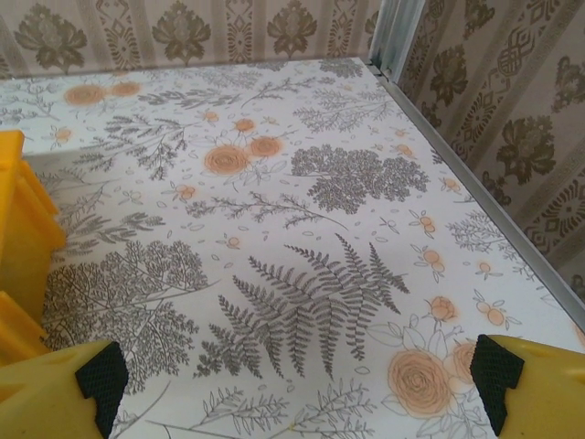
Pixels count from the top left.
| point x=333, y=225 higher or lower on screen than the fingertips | higher |
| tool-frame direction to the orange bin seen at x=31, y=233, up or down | down |
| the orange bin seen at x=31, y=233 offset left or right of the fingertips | left: 169 mm |
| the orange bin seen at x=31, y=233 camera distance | 226 mm |
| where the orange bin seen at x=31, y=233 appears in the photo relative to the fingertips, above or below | above |
